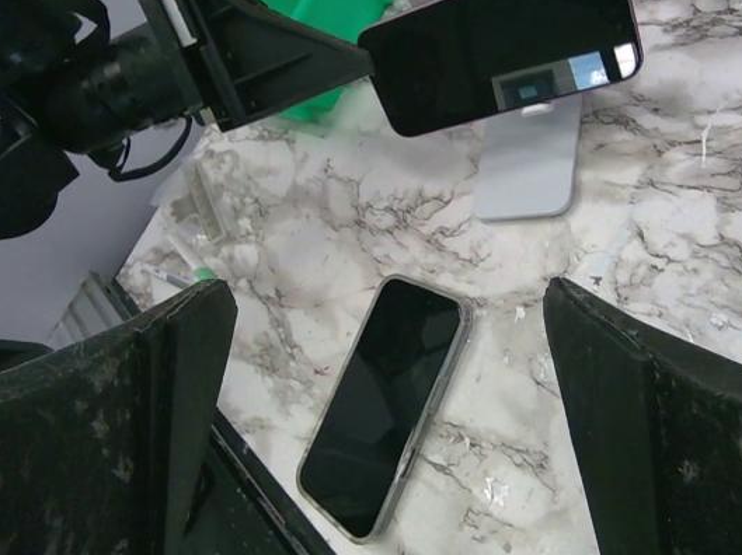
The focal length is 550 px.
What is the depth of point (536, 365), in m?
0.30
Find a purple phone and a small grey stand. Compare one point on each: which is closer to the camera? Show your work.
Purple phone: at (544, 32), depth ≈ 27.7 cm
Small grey stand: at (529, 161), depth ≈ 34.5 cm
Depths: 27.7 < 34.5
Answer: purple phone
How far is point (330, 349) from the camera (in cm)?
39.0
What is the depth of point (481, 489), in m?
0.29
